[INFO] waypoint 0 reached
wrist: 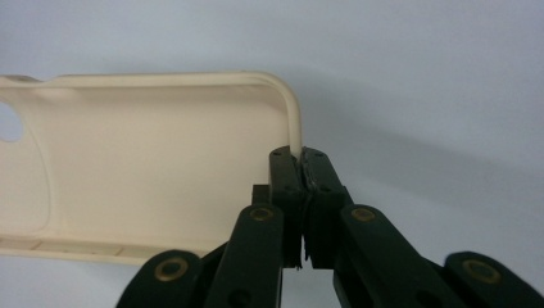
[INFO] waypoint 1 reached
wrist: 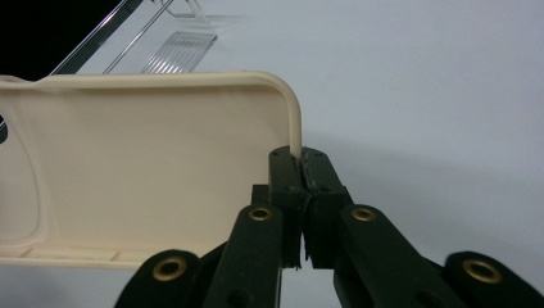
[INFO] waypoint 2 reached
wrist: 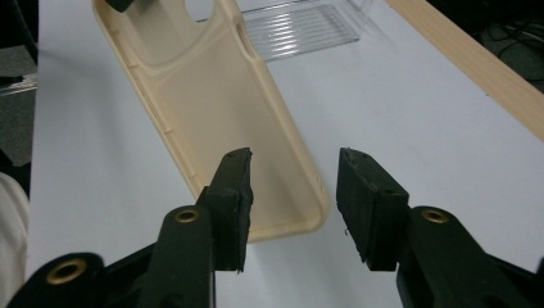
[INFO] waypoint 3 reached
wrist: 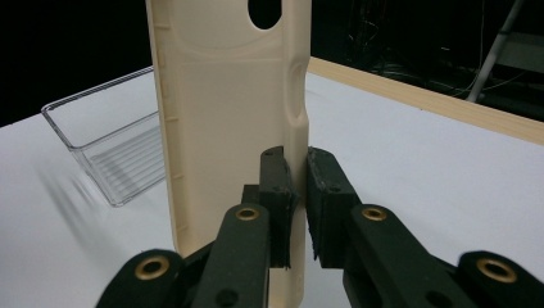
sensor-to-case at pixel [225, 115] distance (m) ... 0.163
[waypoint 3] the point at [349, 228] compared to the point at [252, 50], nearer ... point at [349, 228]
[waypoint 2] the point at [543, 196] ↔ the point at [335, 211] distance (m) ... 0.199
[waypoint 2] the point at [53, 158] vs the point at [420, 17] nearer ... point at [53, 158]
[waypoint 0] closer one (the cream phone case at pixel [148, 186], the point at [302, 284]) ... cream phone case at pixel [148, 186]
